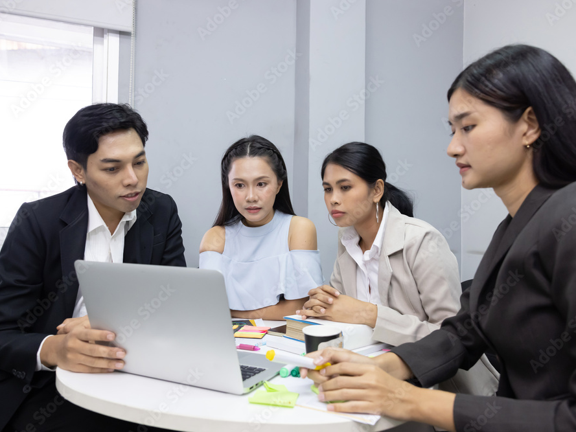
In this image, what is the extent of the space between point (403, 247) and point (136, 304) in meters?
1.06

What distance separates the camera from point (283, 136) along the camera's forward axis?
2.88 m

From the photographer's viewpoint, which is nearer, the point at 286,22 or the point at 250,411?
the point at 250,411

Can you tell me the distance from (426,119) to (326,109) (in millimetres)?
880

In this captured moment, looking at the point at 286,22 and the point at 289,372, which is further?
the point at 286,22

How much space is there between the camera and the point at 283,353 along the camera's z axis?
3.00 feet

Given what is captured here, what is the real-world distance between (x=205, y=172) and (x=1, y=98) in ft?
3.74

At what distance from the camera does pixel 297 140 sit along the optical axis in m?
2.87

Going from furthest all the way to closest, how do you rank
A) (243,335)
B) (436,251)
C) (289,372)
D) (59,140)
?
(59,140)
(436,251)
(243,335)
(289,372)

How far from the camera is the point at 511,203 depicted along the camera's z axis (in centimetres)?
102

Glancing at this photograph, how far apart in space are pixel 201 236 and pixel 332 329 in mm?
1732

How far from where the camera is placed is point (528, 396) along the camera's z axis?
0.89 metres

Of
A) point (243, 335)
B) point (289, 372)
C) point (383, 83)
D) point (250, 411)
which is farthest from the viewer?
point (383, 83)

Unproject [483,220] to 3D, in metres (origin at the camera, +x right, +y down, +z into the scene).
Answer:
(1.35, 0.03, 2.99)

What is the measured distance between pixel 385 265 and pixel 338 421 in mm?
940

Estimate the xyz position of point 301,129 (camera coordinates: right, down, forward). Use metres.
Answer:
(0.09, -0.55, 2.79)

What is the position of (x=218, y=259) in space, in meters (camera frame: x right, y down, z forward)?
(-0.32, 0.20, 2.02)

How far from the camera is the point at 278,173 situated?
2.13 m

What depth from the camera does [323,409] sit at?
89 centimetres

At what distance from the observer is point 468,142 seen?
999mm

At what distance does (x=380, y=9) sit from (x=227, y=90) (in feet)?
4.01

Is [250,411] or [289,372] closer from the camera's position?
[250,411]

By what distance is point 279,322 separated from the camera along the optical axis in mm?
1680
